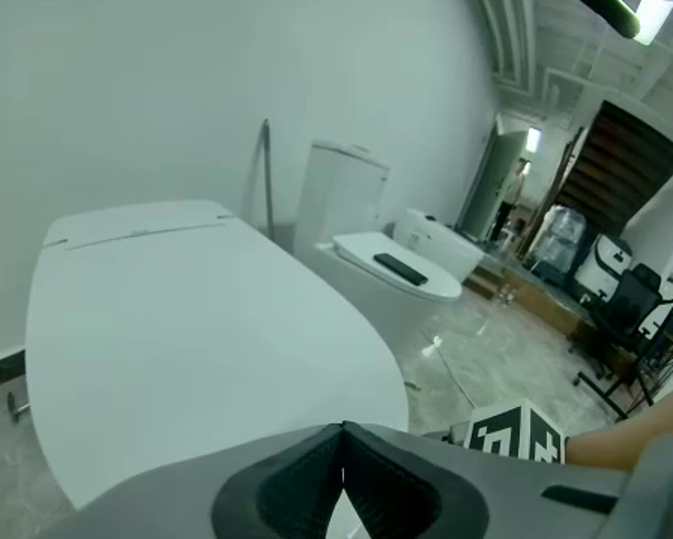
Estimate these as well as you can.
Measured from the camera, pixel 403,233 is 67.5 inches away.
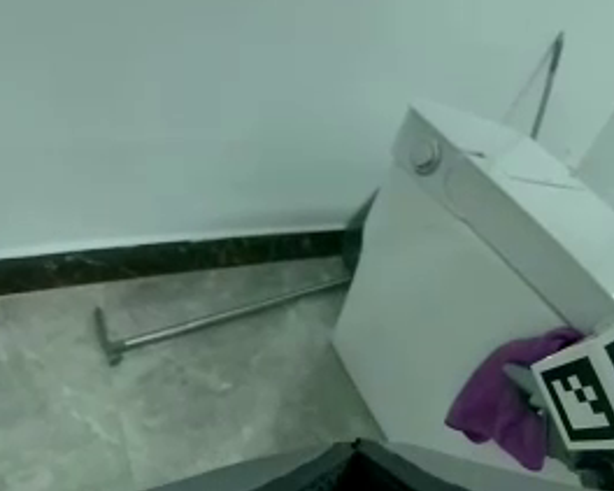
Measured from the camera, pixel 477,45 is 27.9 inches away.
